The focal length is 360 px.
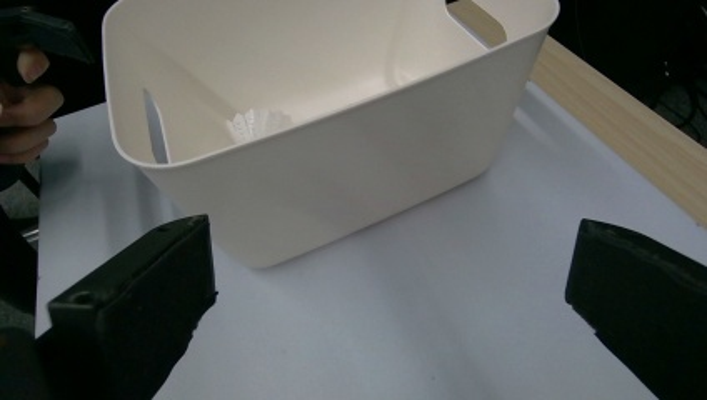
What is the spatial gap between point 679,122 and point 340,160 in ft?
5.228

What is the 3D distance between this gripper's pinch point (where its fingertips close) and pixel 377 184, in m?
0.135

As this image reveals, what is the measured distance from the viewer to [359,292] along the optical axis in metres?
0.277

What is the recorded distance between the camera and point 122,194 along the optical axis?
34.5cm

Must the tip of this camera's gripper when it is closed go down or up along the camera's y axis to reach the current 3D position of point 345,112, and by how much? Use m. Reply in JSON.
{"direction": "up", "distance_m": 0.049}

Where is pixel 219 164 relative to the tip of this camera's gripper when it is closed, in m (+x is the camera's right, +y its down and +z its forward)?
(-0.072, -0.023, 0.058)

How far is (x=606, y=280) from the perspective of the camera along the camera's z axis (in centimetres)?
7.1

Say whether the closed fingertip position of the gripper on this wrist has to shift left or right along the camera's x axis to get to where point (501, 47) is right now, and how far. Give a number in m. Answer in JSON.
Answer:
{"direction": "right", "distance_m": 0.070}

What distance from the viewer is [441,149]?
0.247 metres

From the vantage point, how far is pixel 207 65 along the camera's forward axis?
0.314 metres

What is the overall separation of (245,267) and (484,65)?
0.227m

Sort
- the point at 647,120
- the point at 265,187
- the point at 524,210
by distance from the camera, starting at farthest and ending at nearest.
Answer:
the point at 647,120 → the point at 524,210 → the point at 265,187

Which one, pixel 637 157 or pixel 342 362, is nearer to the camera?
pixel 342 362

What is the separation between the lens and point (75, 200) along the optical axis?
13.58 inches

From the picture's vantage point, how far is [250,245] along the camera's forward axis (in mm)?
247

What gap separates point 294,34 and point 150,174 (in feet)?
0.715

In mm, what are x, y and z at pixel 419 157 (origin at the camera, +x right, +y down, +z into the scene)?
(44, -28, 242)

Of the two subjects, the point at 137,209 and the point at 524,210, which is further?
the point at 137,209

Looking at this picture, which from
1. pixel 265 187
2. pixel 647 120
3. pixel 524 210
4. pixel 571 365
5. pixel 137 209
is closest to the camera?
pixel 265 187

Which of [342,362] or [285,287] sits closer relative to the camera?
[342,362]

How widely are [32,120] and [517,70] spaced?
344 mm

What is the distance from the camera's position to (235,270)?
295mm

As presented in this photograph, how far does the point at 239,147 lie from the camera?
0.167m

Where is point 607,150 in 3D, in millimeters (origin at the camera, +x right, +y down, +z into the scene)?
(235, -45, 332)

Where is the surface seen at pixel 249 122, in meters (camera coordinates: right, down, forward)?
(-0.102, -0.076, 0.358)

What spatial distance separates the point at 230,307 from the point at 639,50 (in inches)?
60.03

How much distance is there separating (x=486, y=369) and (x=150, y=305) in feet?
0.772
